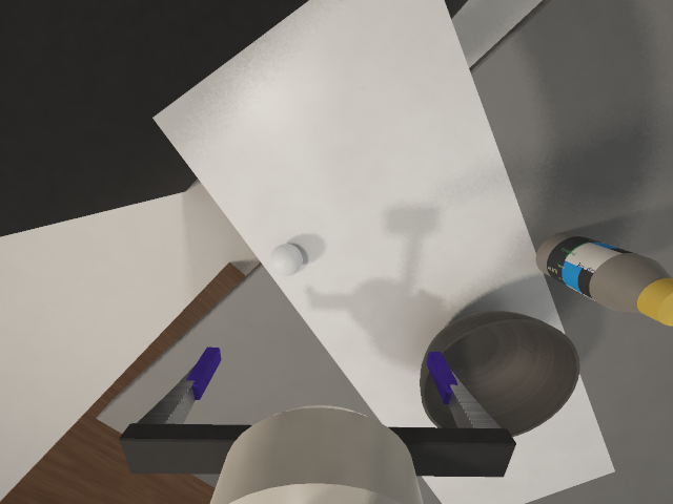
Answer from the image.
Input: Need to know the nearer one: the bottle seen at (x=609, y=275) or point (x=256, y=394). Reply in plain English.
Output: The bottle seen at (x=609, y=275).
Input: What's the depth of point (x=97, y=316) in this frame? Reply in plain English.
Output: Roughly 1073 mm from the viewpoint.
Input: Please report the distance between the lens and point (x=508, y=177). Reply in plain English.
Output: Roughly 250 mm.
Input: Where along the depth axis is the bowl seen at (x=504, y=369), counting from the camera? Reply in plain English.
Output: Estimated at 312 mm.
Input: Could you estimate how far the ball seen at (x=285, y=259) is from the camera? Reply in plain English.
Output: 241 mm, roughly.
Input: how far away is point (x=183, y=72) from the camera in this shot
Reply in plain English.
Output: Around 428 mm.
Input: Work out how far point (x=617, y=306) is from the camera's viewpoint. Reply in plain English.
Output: I'd estimate 207 mm.
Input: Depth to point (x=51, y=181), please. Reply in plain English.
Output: 392 mm, roughly.
